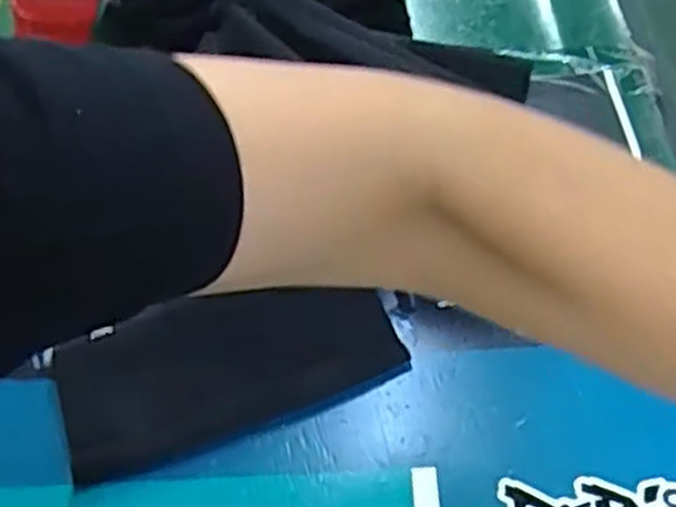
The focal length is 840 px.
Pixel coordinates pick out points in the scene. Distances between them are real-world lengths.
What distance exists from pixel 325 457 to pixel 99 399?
12.1 cm

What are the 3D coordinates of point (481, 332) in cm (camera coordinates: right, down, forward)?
(7.7, 4.1, 45.6)

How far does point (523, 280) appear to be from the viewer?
0.277 meters

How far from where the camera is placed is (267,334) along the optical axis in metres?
0.451

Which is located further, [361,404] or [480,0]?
[480,0]

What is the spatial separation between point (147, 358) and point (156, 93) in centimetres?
25.7

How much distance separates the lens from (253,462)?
41.6cm

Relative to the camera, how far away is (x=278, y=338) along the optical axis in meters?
0.448

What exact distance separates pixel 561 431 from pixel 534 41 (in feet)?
0.966

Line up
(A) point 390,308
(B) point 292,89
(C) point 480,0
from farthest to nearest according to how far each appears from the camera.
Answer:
(C) point 480,0 > (A) point 390,308 > (B) point 292,89

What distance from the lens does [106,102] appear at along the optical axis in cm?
21.7

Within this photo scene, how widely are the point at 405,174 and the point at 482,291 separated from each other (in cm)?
5.2

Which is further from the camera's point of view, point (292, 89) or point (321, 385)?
point (321, 385)

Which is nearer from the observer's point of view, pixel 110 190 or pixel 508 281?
pixel 110 190

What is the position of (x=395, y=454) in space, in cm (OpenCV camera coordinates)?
(2.7, 9.5, 41.4)

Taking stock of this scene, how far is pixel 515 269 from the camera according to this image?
27.5 centimetres

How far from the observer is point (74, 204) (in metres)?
0.212

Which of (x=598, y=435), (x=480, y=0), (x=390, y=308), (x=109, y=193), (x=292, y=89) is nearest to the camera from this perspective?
(x=109, y=193)

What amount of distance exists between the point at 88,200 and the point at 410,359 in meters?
0.256

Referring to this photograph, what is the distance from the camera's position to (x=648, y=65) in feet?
1.788

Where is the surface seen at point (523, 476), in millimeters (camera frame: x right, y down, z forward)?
(86, 102, 403)

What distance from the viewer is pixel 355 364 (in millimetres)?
432
